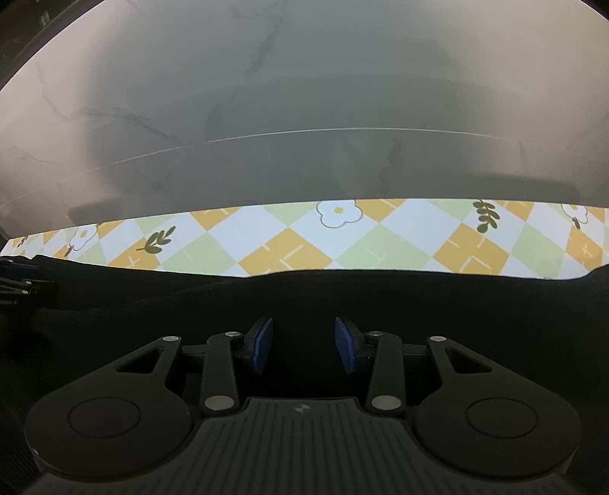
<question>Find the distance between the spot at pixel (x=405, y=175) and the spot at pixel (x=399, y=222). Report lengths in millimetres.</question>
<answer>238 mm</answer>
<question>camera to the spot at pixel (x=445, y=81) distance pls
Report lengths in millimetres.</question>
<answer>292 mm</answer>
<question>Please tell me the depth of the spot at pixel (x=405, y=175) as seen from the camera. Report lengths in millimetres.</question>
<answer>424 mm</answer>
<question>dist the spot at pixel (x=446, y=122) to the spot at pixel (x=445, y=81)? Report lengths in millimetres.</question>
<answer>66 mm</answer>
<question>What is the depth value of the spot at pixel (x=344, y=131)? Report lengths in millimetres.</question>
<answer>376 mm</answer>
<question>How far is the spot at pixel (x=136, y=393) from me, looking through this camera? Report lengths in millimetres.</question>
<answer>54 mm</answer>
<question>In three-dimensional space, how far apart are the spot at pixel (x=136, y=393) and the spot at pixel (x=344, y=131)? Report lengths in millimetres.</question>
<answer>394 mm</answer>
